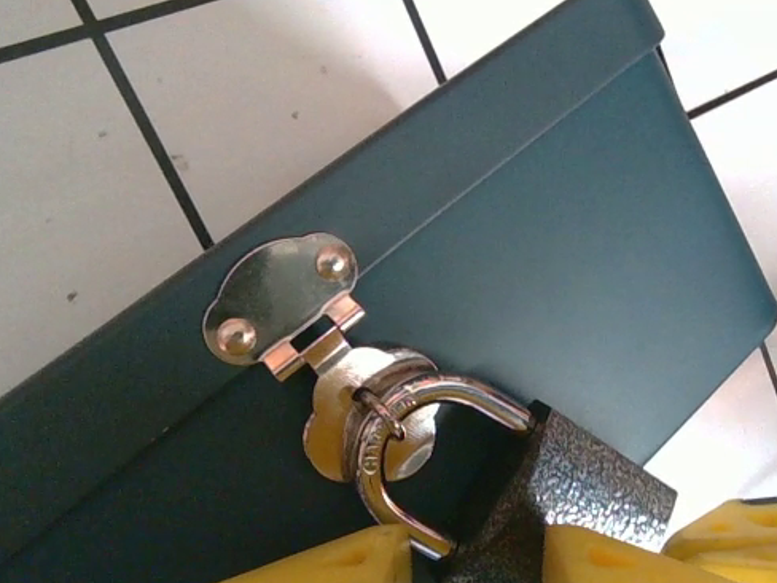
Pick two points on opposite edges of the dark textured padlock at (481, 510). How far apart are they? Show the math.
Actual span ≈ 3.1 cm
Opposite edges: (436, 578), (549, 409)
Apparent span = √((549 - 436)² + (578 - 409)²) = 203 px
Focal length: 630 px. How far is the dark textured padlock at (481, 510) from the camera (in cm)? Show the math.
Depth = focal length · actual span / apparent span = 630 · 3.1 / 203 = 9.6 cm
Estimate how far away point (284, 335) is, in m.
0.085
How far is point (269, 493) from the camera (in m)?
0.087
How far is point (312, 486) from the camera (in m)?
0.090
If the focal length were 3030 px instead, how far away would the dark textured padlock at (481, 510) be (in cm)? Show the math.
Depth = focal length · actual span / apparent span = 3030 · 3.1 / 203 = 46.3 cm
